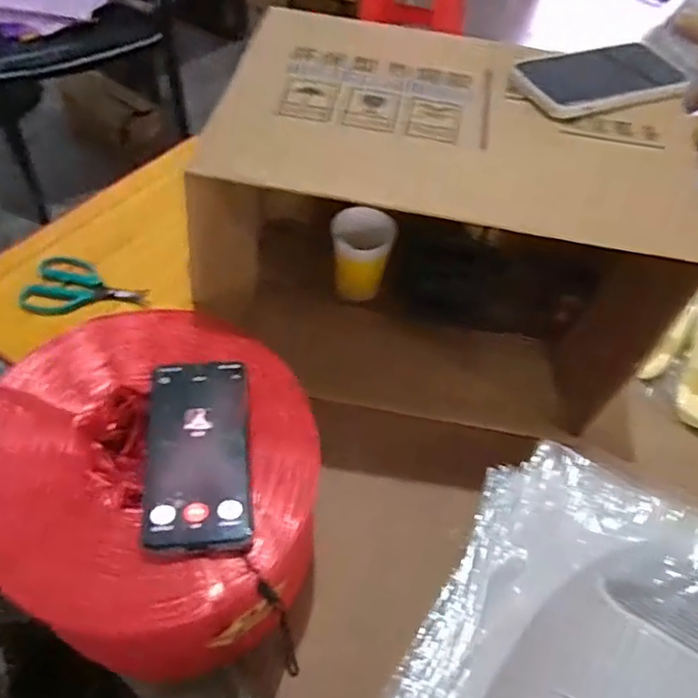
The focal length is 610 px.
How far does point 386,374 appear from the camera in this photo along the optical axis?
642 mm

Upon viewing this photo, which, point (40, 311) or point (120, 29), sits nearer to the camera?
point (40, 311)

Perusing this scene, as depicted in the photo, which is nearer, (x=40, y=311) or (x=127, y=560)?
(x=127, y=560)

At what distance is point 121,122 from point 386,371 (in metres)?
2.091

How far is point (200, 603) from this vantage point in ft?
1.250

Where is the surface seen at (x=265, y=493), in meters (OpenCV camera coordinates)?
(-0.062, 0.109, 0.437)

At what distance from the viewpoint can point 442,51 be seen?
66.7cm

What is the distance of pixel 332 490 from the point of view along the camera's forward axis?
0.601 meters

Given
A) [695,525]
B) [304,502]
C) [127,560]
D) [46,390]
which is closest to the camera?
[695,525]

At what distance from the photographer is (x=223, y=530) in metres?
0.406

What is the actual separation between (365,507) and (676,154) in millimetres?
417

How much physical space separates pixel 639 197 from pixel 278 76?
0.321m

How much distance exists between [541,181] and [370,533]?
1.180ft

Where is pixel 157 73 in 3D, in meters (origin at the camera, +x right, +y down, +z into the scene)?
(-0.693, -0.951, 2.390)

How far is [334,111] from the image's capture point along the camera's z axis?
56.0 cm

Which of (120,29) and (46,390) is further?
(120,29)

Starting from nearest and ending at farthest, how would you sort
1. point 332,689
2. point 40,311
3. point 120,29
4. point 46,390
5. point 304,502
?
point 304,502
point 46,390
point 332,689
point 40,311
point 120,29

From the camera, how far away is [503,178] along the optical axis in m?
0.546

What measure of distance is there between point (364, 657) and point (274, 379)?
30.5 centimetres

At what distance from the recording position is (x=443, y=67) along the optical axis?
639 mm

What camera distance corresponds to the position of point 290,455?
0.465 meters

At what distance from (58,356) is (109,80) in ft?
6.757

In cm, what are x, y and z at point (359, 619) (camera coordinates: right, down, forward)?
(1.0, 28.0, 58.5)
